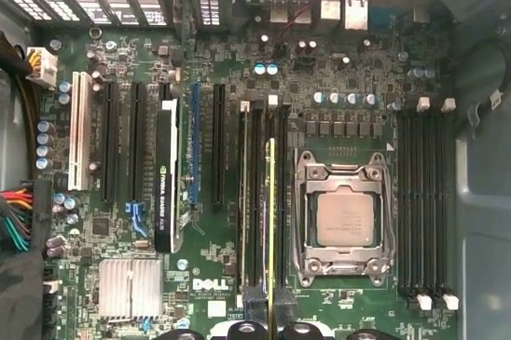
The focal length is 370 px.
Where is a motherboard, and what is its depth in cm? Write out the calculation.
Position in the image: (217, 166)
Endpoints: (53, 204), (449, 184)
Size in pixels = sqrt((449 - 53)**2 + (204 - 184)**2) = 397 px
Actual size ~ 30.1 cm
Depth = focal length * actual size / size in pixels = 370 * 30.1 / 397 = 28.1 cm
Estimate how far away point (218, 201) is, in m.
0.272
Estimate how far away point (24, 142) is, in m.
0.266
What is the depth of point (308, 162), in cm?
28.3
